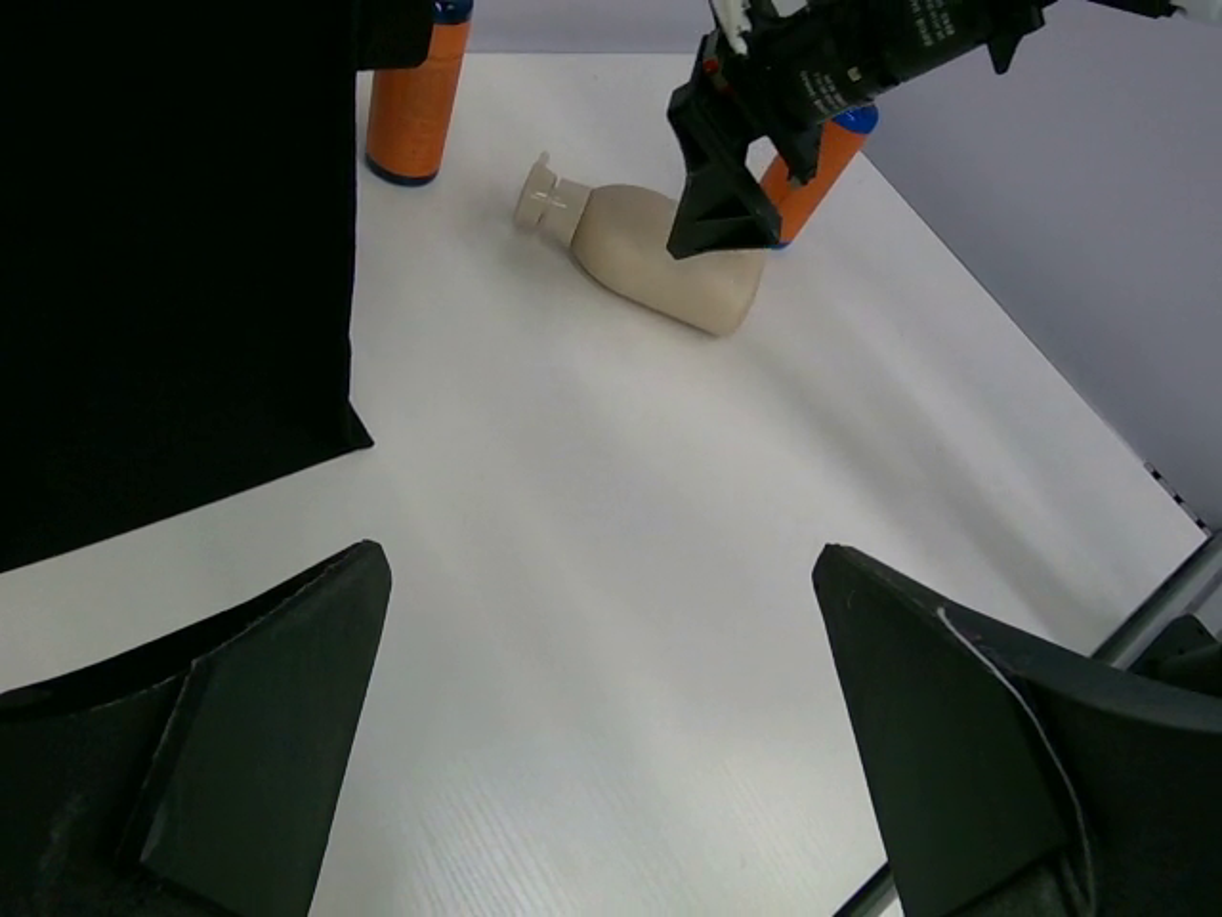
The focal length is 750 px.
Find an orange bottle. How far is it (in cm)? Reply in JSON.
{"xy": [413, 100], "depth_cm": 49.3}
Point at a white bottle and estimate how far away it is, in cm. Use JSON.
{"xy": [613, 228], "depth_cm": 53.0}
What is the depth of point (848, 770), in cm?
42.8
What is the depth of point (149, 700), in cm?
7.3
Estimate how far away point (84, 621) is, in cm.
32.9
